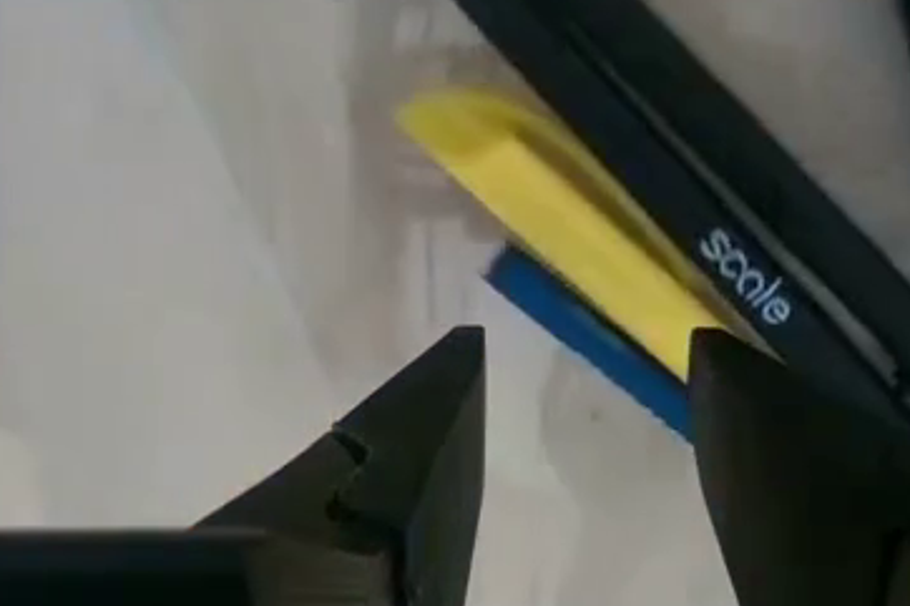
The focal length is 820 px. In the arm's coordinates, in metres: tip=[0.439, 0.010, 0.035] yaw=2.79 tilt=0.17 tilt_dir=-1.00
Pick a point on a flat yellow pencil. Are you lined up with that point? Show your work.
Flat yellow pencil: at (539, 202)
Spot straight below the gripper: (602, 302)
Gap right in the picture: about -0.009 m
Gap up in the picture: about 0.017 m
Picture right, in the arm's axes = (cos(yaw), sin(yaw)) = (cos(2.79), sin(2.79)) = (-0.939, 0.344)
Picture up, in the arm's axes = (-sin(yaw), cos(yaw)) = (-0.344, -0.939)
Move = gap right * picture right + gap up * picture up = -0.009 * (-0.939, 0.344) + 0.017 * (-0.344, -0.939) = (0.003, -0.019) m
New position = tip + move = (0.439, 0.010) + (0.003, -0.019) = (0.442, -0.009) m
Length of the move = sqrt(0.003^2 + (-0.019)^2) = 0.019 m
Lined up (within 0.02 m)? 0.019 < 0.02, so yes
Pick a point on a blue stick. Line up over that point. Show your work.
Blue stick: at (586, 345)
Spot straight below the gripper: (602, 302)
Gap right in the picture: about -0.002 m
Gap up in the picture: about -0.009 m
Picture right, in the arm's axes = (cos(yaw), sin(yaw)) = (cos(2.79), sin(2.79)) = (-0.939, 0.344)
Picture up, in the arm's axes = (-sin(yaw), cos(yaw)) = (-0.344, -0.939)
Move = gap right * picture right + gap up * picture up = -0.002 * (-0.939, 0.344) + (-0.009) * (-0.344, -0.939) = (0.005, 0.008) m
New position = tip + move = (0.439, 0.010) + (0.005, 0.008) = (0.444, 0.018) m
Length of the move = sqrt(0.005^2 + 0.008^2) = 0.009 m
Lined up to begin with (within 0.02 m)? 0.009 < 0.02, so yes
